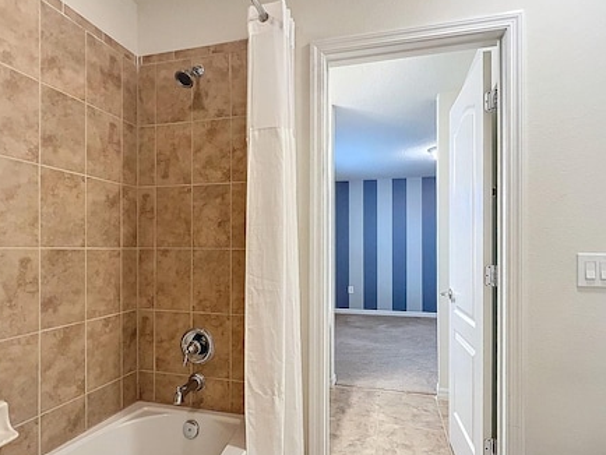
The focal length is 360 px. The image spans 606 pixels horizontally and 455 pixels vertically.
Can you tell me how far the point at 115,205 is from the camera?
66.2 inches

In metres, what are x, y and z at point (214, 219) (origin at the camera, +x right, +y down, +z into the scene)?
(-0.43, -0.03, 1.72)

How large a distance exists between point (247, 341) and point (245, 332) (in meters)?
0.14

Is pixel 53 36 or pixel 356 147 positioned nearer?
pixel 53 36

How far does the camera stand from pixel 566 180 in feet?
4.51

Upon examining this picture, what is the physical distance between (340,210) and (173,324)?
537 centimetres

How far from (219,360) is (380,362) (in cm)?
271

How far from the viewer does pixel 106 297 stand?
1.62 m

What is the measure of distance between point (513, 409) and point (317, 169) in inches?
48.3

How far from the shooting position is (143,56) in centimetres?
188

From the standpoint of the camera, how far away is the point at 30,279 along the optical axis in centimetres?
128

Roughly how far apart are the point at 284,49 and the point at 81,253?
117 cm

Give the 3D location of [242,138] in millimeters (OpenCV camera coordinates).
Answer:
(-287, -406, 1714)

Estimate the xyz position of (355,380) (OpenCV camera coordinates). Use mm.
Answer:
(492, 1467, 3382)

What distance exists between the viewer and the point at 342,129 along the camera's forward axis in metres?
3.97

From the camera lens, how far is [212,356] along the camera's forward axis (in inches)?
66.6

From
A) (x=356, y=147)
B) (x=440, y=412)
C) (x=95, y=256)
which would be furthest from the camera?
(x=356, y=147)

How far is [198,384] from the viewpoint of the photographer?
1655mm

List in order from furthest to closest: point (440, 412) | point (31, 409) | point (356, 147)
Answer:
point (356, 147) → point (440, 412) → point (31, 409)

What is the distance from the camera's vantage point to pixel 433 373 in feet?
11.8

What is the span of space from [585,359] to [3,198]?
2126 millimetres

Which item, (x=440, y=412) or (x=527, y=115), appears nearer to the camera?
(x=527, y=115)

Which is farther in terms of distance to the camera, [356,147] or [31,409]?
[356,147]
